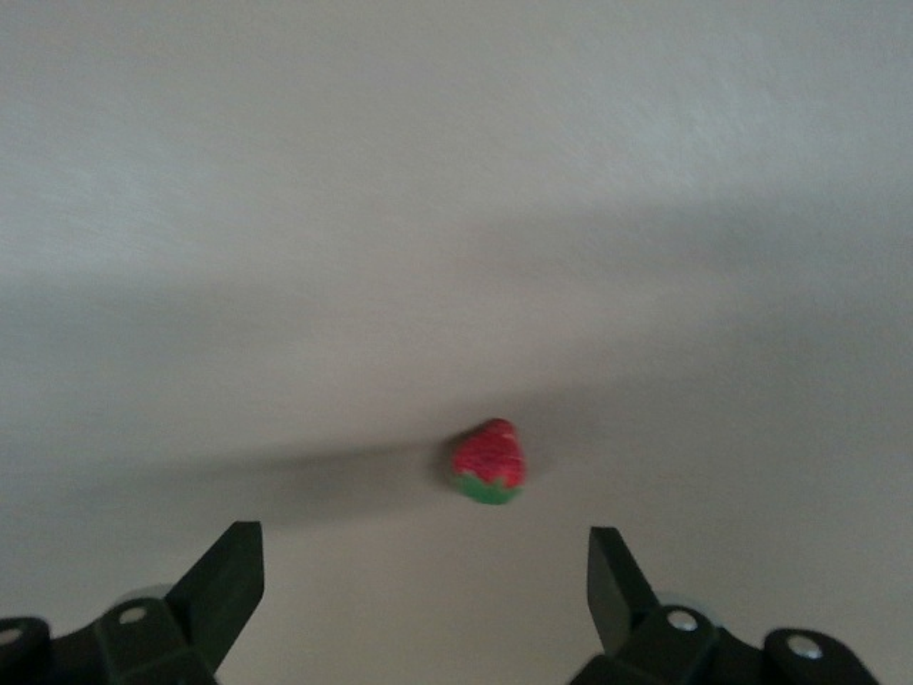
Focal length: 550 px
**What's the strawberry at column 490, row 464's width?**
roughly 3.1 cm

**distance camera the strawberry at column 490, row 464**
roughly 23.5 cm

